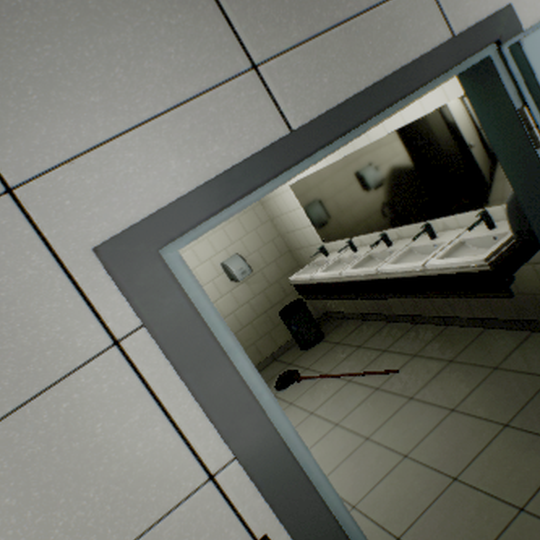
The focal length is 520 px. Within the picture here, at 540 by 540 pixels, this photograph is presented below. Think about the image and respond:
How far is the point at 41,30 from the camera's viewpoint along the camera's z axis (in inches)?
56.9

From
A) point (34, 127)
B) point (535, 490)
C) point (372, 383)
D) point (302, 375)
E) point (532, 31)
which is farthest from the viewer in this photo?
point (302, 375)

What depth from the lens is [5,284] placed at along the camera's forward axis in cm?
138

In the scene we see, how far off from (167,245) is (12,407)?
0.59m

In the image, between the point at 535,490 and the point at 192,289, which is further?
the point at 535,490

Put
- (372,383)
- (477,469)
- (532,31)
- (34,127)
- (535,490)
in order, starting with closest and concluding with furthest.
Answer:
(34,127), (532,31), (535,490), (477,469), (372,383)

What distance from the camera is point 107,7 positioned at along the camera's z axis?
1510 mm

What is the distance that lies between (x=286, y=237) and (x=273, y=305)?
93 cm

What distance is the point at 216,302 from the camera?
6.72 metres

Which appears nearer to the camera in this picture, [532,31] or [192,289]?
[192,289]

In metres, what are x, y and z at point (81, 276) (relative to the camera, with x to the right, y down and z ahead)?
(-0.51, 0.02, 1.44)

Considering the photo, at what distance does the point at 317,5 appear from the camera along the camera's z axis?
1.75m

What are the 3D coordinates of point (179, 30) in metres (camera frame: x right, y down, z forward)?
(-0.27, -0.72, 1.58)

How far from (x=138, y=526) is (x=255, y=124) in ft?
4.05

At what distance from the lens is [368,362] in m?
5.23

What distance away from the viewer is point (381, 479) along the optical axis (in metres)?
3.46

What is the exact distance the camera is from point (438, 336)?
4.86m

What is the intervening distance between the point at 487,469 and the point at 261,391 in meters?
2.06

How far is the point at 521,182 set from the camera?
87.8 inches

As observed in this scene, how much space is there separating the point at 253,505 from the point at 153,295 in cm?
71

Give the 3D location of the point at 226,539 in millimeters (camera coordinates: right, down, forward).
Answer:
(-127, 805, 1545)

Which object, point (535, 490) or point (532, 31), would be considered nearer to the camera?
point (532, 31)

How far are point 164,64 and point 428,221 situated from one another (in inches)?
128
